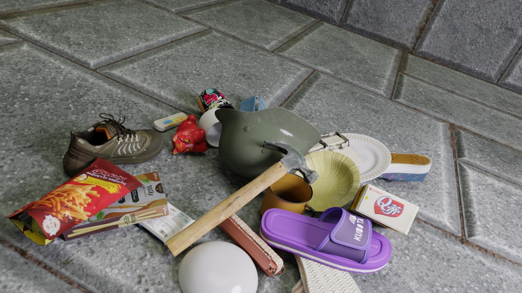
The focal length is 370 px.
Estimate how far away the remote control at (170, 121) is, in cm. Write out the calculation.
Edge pixels: (153, 127), (187, 116)
Physical size across the line of sight ≈ 10.2 cm
Size in the image = √((187 - 153)² + (127 - 116)²) = 36 px
Distance from the camera = focal length × physical size / size in the image = 370 × 10.2 / 36 = 104.8 cm
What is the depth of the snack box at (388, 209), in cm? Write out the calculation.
Edge pixels: (355, 195), (413, 222)
Physical size across the line of sight ≈ 14.1 cm
Size in the image = √((413 - 355)² + (222 - 195)²) = 64 px
Distance from the camera = focal length × physical size / size in the image = 370 × 14.1 / 64 = 81.5 cm
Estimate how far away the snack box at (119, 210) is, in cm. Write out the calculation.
Edge pixels: (62, 233), (167, 205)
Physical size across the line of sight ≈ 21.1 cm
Size in the image = √((167 - 62)² + (233 - 205)²) = 109 px
Distance from the camera = focal length × physical size / size in the image = 370 × 21.1 / 109 = 71.6 cm
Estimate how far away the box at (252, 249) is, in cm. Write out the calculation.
Edge pixels: (227, 218), (281, 273)
Physical size across the line of sight ≈ 15.7 cm
Size in the image = √((281 - 227)² + (273 - 218)²) = 77 px
Distance from the camera = focal length × physical size / size in the image = 370 × 15.7 / 77 = 75.4 cm
